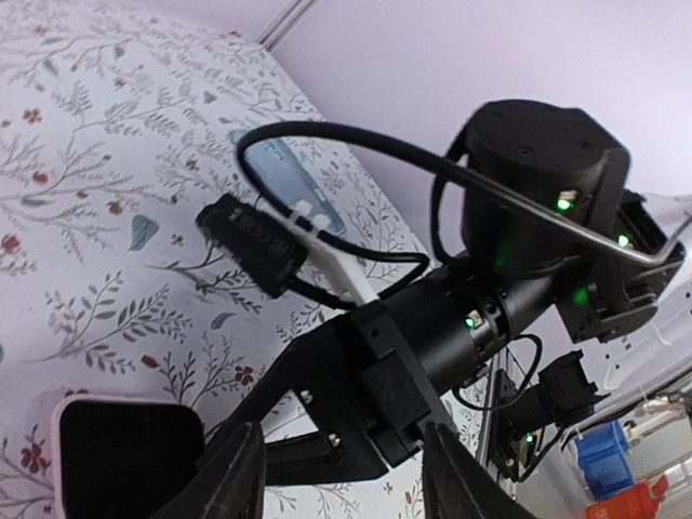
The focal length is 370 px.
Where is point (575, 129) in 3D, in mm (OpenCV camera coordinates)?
(94, -51, 123)

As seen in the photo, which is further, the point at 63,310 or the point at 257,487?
the point at 63,310

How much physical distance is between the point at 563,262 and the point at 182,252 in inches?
8.90

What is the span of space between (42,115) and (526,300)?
1.080 feet

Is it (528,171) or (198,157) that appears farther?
(198,157)

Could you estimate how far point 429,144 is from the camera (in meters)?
0.600

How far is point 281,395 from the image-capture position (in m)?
0.137

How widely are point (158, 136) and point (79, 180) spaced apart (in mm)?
98

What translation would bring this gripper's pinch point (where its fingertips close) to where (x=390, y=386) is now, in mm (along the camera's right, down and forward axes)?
(17, -5, 31)

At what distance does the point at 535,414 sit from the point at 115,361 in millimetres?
473

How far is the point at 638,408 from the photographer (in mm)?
532

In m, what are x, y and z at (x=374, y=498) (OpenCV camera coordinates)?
(0.023, 0.176, 0.225)

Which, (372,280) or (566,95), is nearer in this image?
(372,280)

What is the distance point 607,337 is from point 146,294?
268mm

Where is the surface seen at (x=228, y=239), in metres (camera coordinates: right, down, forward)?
(-0.051, -0.007, 0.160)

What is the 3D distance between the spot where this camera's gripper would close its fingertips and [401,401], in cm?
3.7

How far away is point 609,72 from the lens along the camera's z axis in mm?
447

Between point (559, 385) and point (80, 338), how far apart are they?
19.03 inches

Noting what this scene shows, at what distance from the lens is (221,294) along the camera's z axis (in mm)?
241

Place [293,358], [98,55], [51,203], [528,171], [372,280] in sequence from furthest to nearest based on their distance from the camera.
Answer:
[372,280]
[98,55]
[51,203]
[293,358]
[528,171]

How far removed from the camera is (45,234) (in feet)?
0.530

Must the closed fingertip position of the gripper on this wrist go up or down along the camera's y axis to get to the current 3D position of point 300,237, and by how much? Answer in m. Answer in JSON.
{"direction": "up", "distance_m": 0.059}

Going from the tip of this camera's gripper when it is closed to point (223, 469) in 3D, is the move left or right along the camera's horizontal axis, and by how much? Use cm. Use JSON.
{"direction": "left", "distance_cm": 2.6}

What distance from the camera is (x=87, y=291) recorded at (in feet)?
0.548

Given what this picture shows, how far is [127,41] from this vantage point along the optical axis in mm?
312

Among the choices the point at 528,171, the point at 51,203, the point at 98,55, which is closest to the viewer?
the point at 528,171

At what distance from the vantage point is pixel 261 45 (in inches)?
24.44
